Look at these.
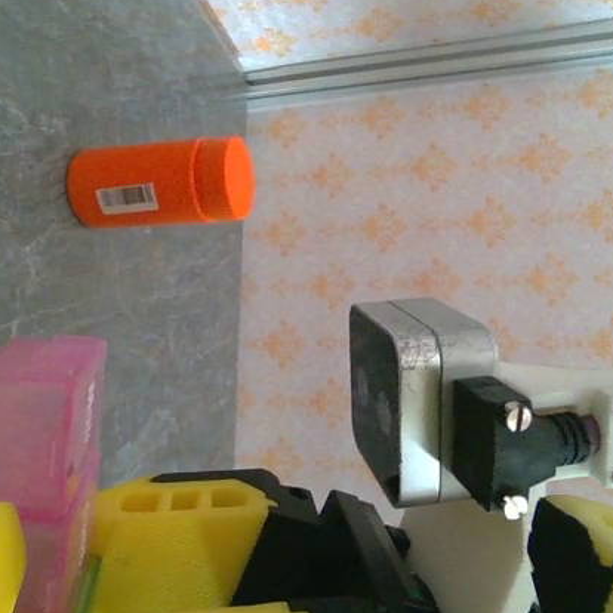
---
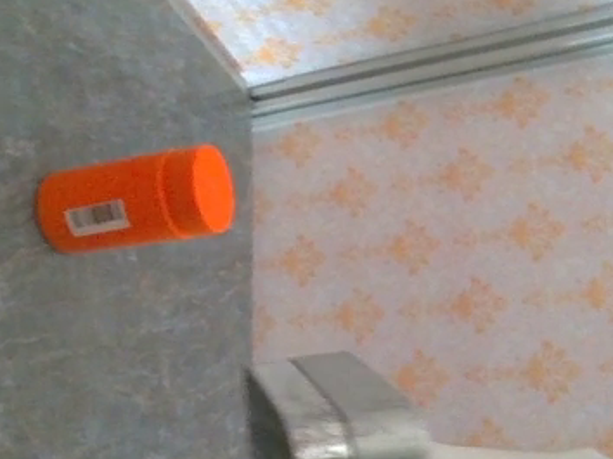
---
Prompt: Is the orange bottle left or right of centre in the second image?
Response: Left.

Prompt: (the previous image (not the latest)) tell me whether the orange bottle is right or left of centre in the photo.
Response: Left.

